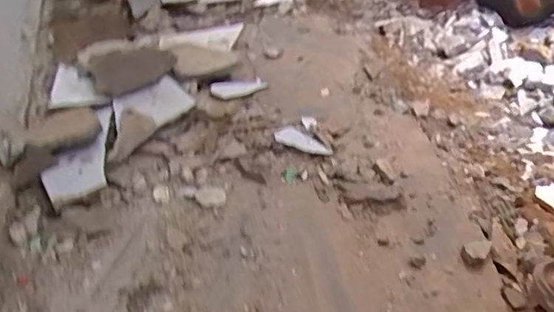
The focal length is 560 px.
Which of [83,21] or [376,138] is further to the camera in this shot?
[83,21]

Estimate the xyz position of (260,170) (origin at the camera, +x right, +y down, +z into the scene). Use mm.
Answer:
(-23, 20, 784)

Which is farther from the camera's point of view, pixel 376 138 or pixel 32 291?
pixel 376 138

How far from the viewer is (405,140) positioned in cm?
83.7

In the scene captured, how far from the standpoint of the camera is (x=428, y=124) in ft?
2.852

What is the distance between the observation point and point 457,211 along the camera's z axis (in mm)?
725

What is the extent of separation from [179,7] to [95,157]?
0.537 meters

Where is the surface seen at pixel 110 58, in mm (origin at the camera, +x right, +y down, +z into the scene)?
(-290, -169, 967)

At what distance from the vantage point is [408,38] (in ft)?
3.614

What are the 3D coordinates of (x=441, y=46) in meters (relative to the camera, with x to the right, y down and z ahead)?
(0.319, -0.211, 1.078)

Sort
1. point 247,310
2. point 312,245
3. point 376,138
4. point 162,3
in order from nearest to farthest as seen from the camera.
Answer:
1. point 247,310
2. point 312,245
3. point 376,138
4. point 162,3

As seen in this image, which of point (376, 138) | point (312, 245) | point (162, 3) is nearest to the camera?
point (312, 245)

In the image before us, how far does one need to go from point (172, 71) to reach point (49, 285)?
40.6 centimetres

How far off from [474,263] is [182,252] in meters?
0.347

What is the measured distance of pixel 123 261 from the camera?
26.41 inches

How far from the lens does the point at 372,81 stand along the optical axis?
96.1 cm

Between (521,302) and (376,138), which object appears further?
(376,138)

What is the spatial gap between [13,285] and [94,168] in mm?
184

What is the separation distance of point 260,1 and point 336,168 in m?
0.567

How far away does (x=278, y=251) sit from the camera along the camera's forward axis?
67.7cm

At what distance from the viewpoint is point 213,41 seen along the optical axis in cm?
100.5

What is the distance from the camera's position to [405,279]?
64.0cm

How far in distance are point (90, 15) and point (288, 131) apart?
0.662m
